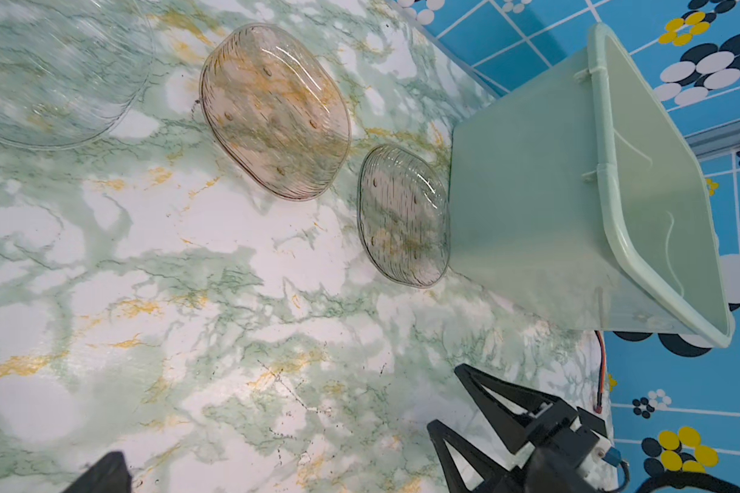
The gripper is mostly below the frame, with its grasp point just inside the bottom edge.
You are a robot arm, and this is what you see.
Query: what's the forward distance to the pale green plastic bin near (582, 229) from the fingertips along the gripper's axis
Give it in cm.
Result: approximately 26.9 cm
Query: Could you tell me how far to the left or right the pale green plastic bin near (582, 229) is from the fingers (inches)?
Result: 9.3 in right
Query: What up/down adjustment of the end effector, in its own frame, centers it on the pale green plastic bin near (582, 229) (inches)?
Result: 2.7 in down
